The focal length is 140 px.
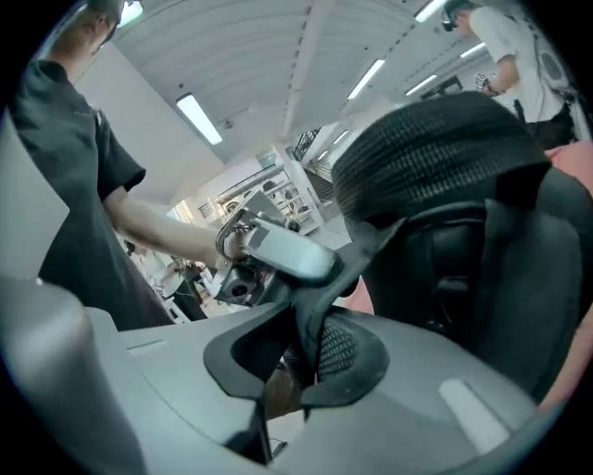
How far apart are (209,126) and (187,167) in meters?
1.574

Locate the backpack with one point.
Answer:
(446,176)

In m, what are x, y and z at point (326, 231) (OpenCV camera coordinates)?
(0.632, -0.068, 3.144)

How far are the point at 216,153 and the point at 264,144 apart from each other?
136.9cm

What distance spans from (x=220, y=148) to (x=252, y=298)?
3.561m

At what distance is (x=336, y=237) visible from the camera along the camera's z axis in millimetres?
2507

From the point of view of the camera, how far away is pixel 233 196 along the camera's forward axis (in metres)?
3.272

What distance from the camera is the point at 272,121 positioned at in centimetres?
277.9

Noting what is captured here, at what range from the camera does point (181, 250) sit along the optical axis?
0.181m

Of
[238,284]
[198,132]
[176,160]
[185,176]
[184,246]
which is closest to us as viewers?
[238,284]

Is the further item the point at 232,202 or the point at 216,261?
the point at 232,202

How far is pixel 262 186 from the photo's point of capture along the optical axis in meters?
3.330

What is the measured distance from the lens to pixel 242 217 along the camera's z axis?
0.156 metres

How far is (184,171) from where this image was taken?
2.505 meters

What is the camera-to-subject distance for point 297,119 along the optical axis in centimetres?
310.2

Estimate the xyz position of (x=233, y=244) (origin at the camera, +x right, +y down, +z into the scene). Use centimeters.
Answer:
(-7.6, 1.2, 15.6)

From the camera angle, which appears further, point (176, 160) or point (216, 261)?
point (176, 160)

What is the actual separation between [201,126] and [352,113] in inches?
180.40
